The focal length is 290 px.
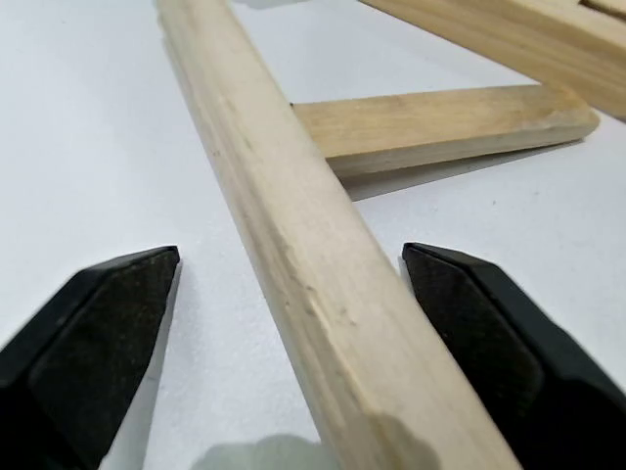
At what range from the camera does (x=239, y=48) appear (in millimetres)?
107

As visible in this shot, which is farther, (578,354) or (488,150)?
(488,150)

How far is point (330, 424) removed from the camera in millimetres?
62

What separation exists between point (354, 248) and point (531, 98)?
0.421 feet

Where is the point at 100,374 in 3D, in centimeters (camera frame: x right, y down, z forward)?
(-4.4, 2.7, 6.2)

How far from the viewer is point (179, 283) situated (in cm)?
9.5

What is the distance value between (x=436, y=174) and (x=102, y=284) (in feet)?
0.407

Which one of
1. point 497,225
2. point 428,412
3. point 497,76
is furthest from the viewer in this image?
point 497,76

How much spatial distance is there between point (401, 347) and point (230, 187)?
6.9 cm

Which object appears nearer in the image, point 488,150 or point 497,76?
point 488,150

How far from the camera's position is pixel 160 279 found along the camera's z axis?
0.086 metres

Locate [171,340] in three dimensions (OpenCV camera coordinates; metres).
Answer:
(-0.040, 0.027, 0.086)

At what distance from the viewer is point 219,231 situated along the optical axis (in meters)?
0.104

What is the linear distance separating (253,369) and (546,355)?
0.067m

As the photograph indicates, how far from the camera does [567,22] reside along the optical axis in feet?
0.474

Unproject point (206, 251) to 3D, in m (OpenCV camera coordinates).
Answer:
(-0.035, 0.001, 0.100)

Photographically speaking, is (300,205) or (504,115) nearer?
(300,205)

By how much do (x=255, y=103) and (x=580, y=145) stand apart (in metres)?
0.157

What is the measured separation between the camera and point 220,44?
107 mm

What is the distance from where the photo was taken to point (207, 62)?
0.103 m

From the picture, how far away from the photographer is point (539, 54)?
0.160m

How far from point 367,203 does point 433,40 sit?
0.138m

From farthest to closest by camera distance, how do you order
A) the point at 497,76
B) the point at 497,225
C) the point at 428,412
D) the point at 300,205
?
the point at 497,76
the point at 497,225
the point at 300,205
the point at 428,412
